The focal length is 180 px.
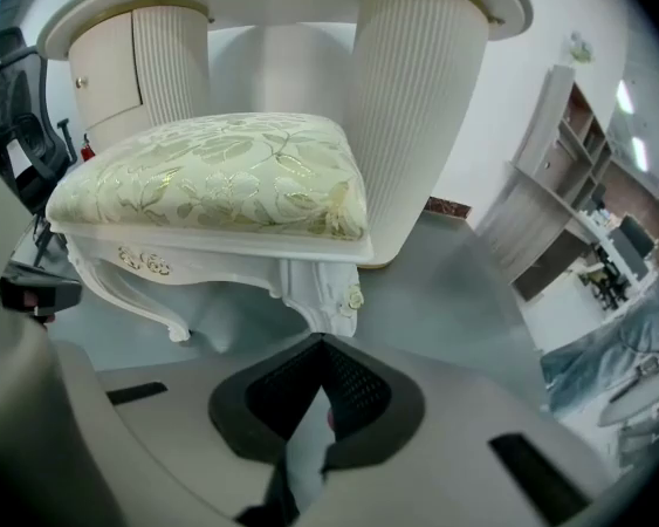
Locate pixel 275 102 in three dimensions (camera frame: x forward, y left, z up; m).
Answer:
(0.417, 0.166, 0.507)

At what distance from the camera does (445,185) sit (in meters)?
0.674

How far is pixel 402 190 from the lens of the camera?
0.779 feet

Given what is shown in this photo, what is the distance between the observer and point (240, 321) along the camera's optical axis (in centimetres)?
42.3

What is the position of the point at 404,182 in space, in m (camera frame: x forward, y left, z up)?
(0.227, -0.108, 0.114)

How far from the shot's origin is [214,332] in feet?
1.290

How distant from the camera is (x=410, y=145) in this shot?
186 millimetres

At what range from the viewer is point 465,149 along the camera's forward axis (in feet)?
1.711

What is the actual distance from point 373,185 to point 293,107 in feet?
1.496

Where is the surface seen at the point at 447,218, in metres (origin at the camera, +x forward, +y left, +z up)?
(0.779, -0.593, 0.216)

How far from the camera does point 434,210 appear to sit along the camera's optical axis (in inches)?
30.78

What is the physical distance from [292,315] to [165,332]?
362 millimetres

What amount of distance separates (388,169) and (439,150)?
7.3cm

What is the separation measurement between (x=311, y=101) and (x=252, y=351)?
2.400 feet

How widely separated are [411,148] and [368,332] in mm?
406

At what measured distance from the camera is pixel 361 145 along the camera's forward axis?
22.4cm

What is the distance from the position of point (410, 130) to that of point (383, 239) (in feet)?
0.620

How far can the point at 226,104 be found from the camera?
1.305ft
